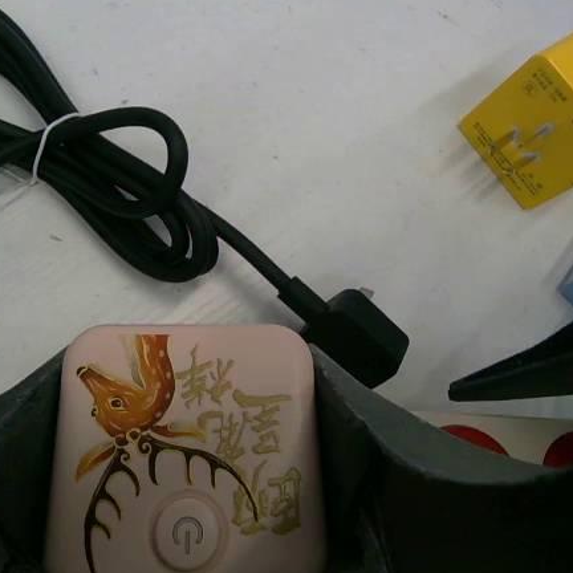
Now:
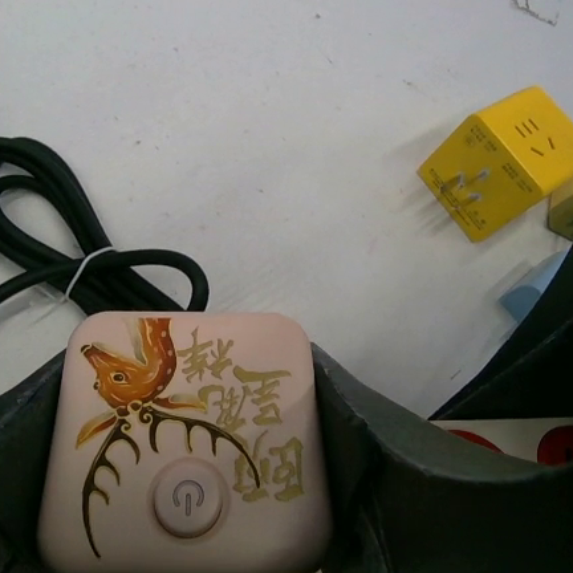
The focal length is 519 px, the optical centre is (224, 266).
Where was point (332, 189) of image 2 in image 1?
[359, 151]
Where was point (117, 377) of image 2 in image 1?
moved
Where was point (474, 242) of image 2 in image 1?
[525, 209]
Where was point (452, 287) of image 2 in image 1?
[502, 265]
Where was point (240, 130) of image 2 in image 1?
[248, 82]
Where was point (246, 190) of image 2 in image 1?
[257, 157]
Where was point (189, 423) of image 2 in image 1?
moved
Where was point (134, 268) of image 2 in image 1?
moved
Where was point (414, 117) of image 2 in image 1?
[452, 58]
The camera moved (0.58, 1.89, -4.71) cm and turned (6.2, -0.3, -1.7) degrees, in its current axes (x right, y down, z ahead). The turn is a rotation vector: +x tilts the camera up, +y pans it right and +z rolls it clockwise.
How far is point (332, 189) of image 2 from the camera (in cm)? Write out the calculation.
Match in image 1: (359, 151)
Lens distortion: small
Corrected for the turn = (359, 151) rotated by (-6.2, 0.3, 1.7) degrees = (362, 213)
Disparity in x = 362 - 332 = 30 px
Pixels from centre = 362 - 224 = 138 px
Depth = (focal length * move right - pixels from centre * move ahead) / disparity = (519 * 0.58 - 138 * (-4.71)) / 30 = (301.02 - (-649.98)) / 30 = 951 / 30 = 31.7 cm
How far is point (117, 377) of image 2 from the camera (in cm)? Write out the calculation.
Match in image 1: it moved, so can't triangulate
Depth by eye: about 10.6 cm
